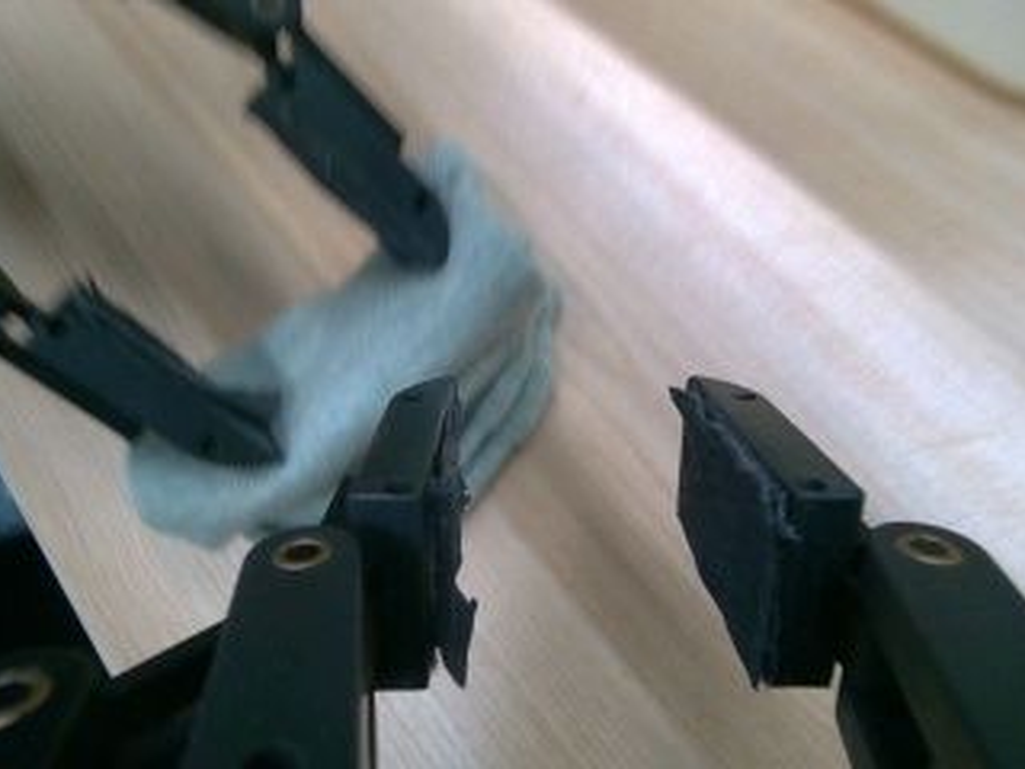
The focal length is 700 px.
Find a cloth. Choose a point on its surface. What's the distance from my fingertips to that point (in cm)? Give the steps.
Where the fingertips would meet: pixel (566, 424), depth ≈ 11.2 cm
Cloth: pixel (411, 328), depth ≈ 11.1 cm
Forward = object depth - fingertip depth = 11.1 - 11.2 = -0.1 cm
Right of the fingertips ≈ -2.5 cm
Down from the fingertips ≈ -1.5 cm
Distance = √(forward² + right² + down²) = √((-0.1)² + (-2.5)² + (-1.5)²) = 2.9 cm
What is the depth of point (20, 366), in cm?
10.0
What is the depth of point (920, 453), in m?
0.130
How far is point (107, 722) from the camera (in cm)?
5.6
